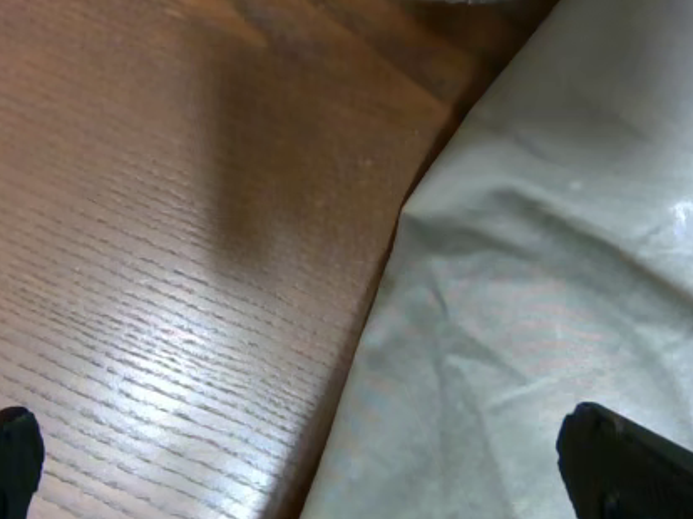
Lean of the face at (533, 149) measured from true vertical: 89 degrees
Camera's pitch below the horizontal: 79 degrees
